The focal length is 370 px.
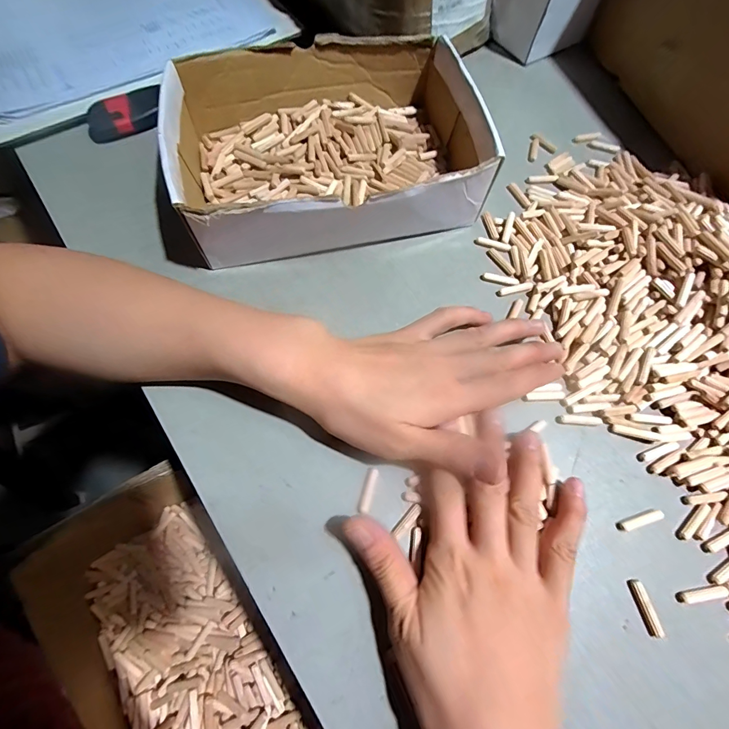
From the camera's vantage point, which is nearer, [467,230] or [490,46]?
[467,230]

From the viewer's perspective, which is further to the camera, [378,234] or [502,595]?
[378,234]

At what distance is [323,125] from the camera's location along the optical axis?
0.333 m

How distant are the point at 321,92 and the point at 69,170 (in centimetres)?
27.7

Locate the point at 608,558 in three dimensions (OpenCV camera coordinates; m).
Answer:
(0.154, 0.122, 0.235)

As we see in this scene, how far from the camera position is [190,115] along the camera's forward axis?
13.35 inches

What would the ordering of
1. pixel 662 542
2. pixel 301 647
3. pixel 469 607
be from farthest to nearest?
pixel 662 542 → pixel 301 647 → pixel 469 607

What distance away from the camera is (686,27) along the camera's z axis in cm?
35.1

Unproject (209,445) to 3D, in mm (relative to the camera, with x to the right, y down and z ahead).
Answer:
(-107, 56, 258)

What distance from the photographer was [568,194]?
336 mm

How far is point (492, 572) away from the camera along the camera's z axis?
0.662 feet

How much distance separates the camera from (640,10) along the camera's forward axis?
0.377 metres

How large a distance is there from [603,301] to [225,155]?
34.0 centimetres

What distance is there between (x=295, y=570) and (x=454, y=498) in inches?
4.18

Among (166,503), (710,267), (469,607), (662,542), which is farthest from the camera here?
(166,503)

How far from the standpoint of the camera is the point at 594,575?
230 millimetres

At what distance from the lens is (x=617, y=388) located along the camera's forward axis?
0.273 metres

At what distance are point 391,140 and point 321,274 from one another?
0.148m

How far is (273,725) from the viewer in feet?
0.933

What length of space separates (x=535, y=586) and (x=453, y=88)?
0.374 metres

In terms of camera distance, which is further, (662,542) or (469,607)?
(662,542)

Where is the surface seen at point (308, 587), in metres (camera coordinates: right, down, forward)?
(-0.034, 0.135, 0.225)

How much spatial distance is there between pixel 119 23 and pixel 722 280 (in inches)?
23.41
